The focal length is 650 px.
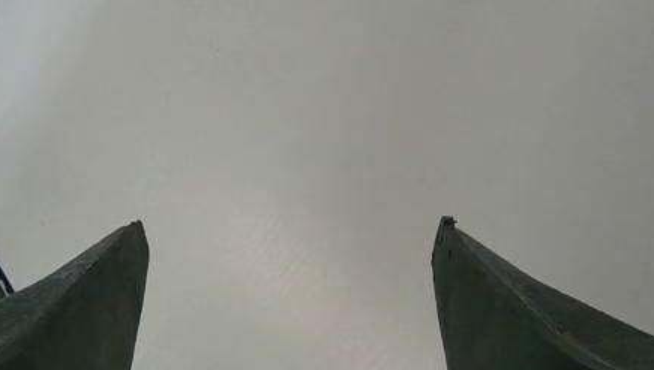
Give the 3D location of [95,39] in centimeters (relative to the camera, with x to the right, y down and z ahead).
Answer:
(-17.9, -11.2, 48.6)

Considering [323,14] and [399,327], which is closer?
[399,327]

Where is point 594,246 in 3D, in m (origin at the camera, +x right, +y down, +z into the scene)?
(0.121, 0.028, 0.300)

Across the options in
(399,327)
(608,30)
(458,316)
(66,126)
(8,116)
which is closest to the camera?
(458,316)

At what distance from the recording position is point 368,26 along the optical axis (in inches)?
14.28

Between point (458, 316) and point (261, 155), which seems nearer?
point (458, 316)

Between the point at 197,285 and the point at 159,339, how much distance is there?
52 mm

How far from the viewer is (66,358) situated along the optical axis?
0.095 metres

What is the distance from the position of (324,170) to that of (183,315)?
14.5cm

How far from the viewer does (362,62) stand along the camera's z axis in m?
0.364

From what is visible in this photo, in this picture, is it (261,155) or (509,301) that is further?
(261,155)

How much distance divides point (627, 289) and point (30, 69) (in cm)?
47.1

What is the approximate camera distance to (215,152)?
42.0cm

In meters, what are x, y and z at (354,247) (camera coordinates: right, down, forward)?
(0.015, 0.035, 0.364)

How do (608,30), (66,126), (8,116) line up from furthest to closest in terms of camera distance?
(8,116)
(66,126)
(608,30)

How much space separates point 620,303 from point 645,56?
0.362 feet

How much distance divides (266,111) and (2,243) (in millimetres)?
295

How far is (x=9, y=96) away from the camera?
0.543m

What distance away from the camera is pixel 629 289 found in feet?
0.959

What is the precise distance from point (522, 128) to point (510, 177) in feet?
0.081

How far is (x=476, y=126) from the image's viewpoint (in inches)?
12.99

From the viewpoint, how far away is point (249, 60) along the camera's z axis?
0.407m

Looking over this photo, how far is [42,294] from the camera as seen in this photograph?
3.94 inches
